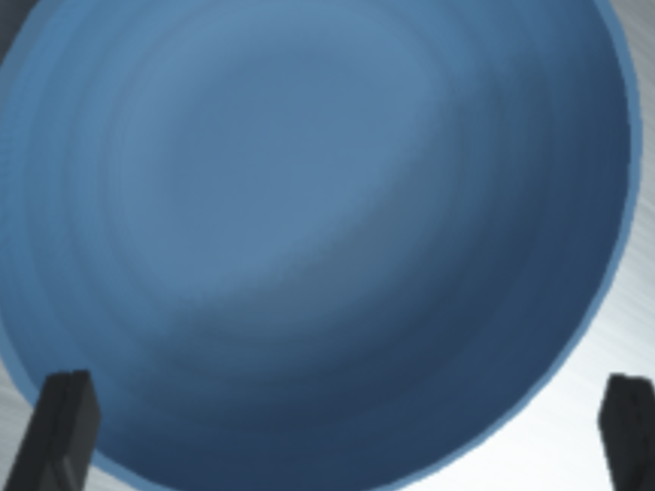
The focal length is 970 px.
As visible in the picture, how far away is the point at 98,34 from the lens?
18.9cm

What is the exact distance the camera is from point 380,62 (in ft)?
0.72

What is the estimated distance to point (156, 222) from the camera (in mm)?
218

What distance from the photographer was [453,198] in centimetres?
23.8

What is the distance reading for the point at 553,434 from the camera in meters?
0.29

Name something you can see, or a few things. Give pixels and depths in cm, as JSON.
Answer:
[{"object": "bowl", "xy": [307, 177], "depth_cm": 22.6}]

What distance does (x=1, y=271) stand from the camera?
183 millimetres

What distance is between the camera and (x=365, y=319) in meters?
0.24

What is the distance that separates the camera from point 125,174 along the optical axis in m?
0.21
